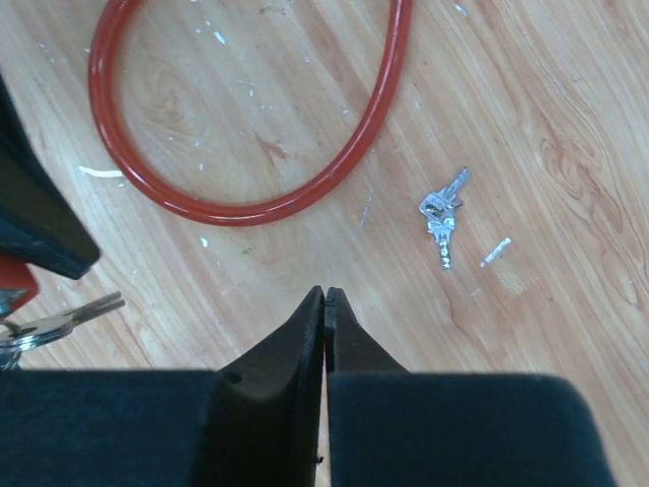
Query: Quick one: fingertip distance to the key at (x=41, y=332)?
Result: The key at (x=41, y=332) is 8.1 centimetres away.
